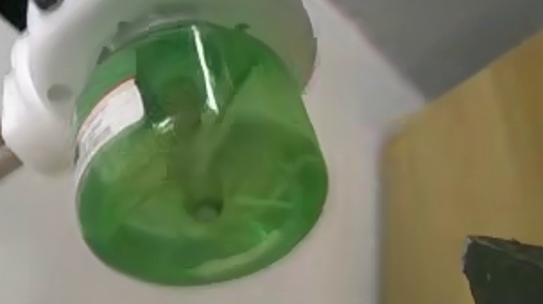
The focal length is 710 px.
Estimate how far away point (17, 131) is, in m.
0.171
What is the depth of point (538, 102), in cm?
48.1
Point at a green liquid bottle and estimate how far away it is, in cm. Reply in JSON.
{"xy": [199, 165], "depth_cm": 12.8}
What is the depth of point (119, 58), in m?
0.138
